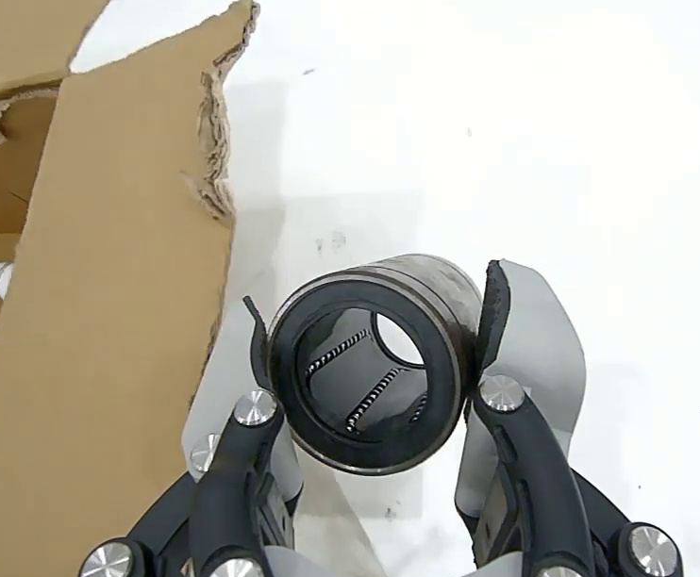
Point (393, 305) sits 9.8 centimeters from the camera.
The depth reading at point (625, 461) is 25.2 centimeters.
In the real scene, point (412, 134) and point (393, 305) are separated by 29.5 centimeters, point to point.
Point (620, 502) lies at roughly 24.7 centimeters from the camera.
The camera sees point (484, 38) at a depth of 36.5 centimeters.
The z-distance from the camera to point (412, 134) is 36.2 centimeters.
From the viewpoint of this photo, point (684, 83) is 30.2 centimeters away.
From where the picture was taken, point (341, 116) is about 38.6 centimeters away.
